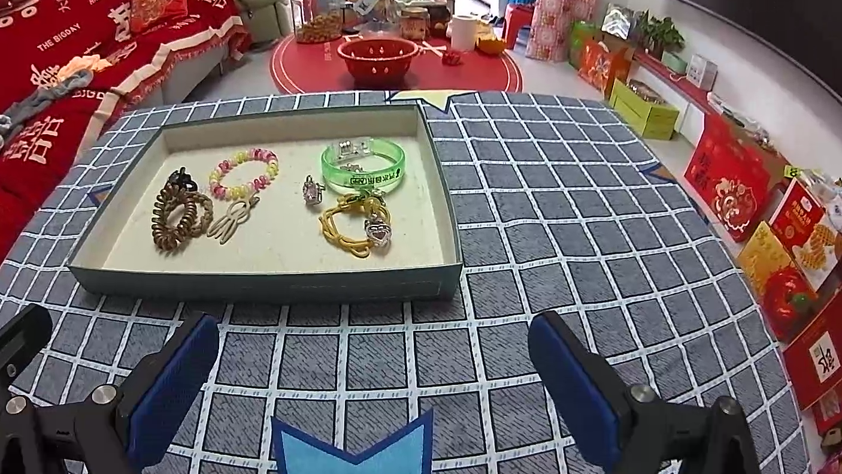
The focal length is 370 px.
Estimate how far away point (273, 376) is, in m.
0.192
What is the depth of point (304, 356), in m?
0.201
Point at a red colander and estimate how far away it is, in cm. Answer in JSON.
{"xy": [376, 62], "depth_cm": 70.9}
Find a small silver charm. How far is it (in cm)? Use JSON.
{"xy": [376, 229], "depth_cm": 26.7}
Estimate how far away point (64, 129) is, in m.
0.768
